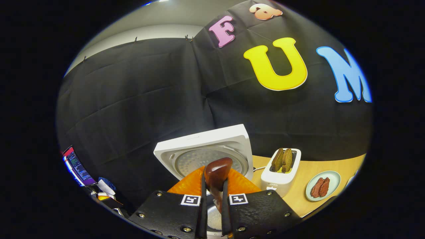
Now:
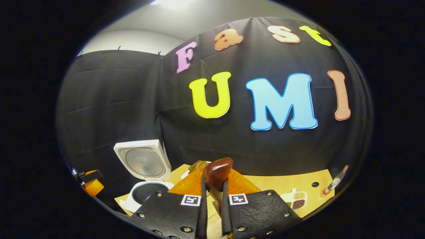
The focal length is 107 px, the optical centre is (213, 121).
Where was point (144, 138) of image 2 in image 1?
[193, 129]
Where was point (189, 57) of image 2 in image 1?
[230, 29]
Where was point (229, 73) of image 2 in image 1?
[292, 39]
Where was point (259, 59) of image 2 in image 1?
out of view
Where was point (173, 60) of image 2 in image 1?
[208, 37]
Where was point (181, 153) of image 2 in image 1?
hidden
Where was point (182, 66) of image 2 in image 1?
[223, 39]
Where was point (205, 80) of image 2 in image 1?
[264, 47]
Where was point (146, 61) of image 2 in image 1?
[175, 44]
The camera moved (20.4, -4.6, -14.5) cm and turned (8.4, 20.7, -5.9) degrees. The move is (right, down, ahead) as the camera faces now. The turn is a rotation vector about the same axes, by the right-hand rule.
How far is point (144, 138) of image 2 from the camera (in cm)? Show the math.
Same point in image 1: (193, 129)
Lens distortion: too large to triangulate
Depth by eye ≈ 89.8 cm
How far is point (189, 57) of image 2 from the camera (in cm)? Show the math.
Same point in image 1: (230, 29)
Lens distortion: too large to triangulate
Depth by eye ≈ 73.6 cm
